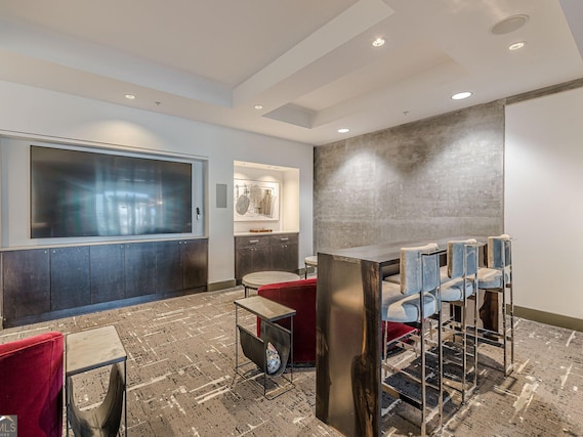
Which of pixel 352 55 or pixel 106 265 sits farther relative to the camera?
pixel 106 265

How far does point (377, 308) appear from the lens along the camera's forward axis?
167 centimetres

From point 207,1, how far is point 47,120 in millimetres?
2628

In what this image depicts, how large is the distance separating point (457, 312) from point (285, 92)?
126 inches

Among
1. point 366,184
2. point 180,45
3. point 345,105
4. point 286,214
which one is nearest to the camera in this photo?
point 180,45

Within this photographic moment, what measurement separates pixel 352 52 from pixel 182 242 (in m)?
3.60

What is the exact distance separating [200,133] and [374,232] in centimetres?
354

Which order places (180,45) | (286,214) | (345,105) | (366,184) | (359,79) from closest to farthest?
(180,45) < (359,79) < (345,105) < (366,184) < (286,214)

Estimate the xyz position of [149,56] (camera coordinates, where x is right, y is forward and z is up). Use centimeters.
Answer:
(-163, 322, 185)

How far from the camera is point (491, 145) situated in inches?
156

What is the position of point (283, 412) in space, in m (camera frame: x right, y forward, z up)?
(-0.06, 2.01, -1.36)

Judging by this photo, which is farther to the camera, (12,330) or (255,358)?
(12,330)

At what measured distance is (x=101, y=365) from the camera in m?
1.38

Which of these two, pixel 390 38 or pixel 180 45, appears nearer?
pixel 390 38

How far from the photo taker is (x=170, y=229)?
4.62 m

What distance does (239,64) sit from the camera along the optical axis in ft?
11.2

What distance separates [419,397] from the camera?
2.22 metres

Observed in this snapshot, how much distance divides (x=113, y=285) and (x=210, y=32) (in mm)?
3485

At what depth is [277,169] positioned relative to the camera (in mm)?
6261

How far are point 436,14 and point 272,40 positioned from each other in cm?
150

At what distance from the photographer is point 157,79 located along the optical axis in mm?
3437

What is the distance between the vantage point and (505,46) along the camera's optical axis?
105 inches

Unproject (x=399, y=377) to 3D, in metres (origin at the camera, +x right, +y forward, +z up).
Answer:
(0.90, 2.45, -1.33)
